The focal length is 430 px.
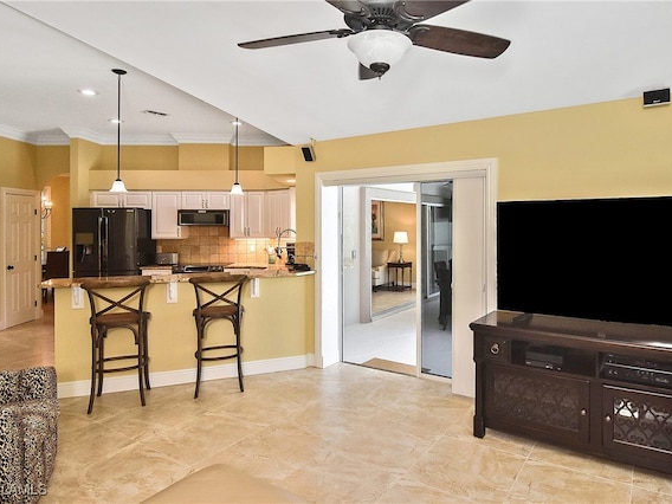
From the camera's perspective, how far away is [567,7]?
7.77 ft

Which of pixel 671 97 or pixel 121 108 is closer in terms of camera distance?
pixel 671 97

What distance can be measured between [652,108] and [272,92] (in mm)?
2914

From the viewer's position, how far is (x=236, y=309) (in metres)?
4.11

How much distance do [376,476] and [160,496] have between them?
4.77 ft

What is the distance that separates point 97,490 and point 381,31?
9.41 feet

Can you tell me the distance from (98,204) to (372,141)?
4.68m

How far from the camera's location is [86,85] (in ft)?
15.1

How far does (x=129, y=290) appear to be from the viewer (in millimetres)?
4109

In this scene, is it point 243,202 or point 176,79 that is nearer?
point 176,79

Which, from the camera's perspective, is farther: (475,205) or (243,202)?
(243,202)

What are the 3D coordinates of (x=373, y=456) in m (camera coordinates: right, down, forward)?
(0.25, 1.37, 2.90)

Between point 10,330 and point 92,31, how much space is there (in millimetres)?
5418

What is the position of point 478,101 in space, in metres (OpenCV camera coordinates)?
(1.17, -1.23, 3.51)

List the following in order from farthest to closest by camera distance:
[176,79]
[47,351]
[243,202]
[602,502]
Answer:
[243,202] > [47,351] > [176,79] > [602,502]

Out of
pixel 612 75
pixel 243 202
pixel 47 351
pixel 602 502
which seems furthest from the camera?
pixel 243 202

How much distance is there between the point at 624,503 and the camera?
93.1 inches

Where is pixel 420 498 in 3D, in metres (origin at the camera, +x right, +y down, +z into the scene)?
(0.48, 1.39, 2.43)

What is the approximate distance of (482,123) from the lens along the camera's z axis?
371cm

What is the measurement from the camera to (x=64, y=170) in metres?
7.04

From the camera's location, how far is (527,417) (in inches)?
117

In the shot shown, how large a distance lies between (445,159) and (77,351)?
12.4ft

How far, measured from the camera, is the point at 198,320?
4053 millimetres
